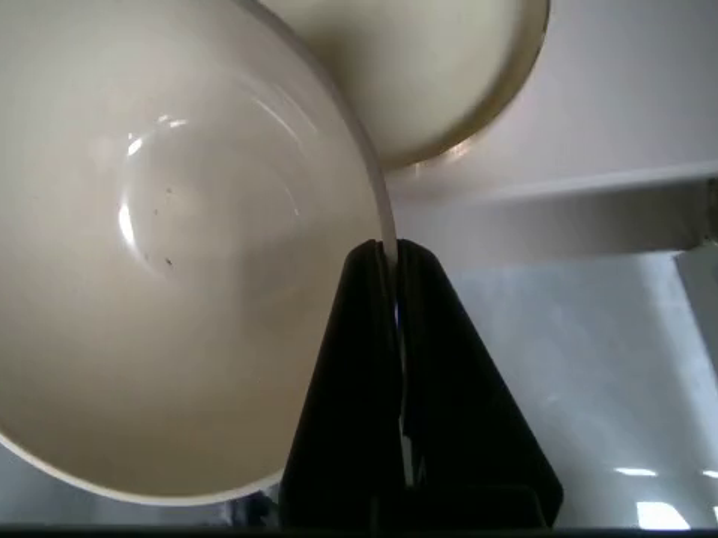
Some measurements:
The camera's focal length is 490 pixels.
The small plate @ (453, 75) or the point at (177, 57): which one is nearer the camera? The point at (177, 57).
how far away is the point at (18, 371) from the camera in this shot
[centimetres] 15.4 cm.
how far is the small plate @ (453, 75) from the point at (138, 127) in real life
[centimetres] 16.5 cm.
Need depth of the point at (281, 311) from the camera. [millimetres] 168 mm.
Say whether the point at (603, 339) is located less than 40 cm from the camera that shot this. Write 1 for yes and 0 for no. 0
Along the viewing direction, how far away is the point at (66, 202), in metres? 0.166 m.
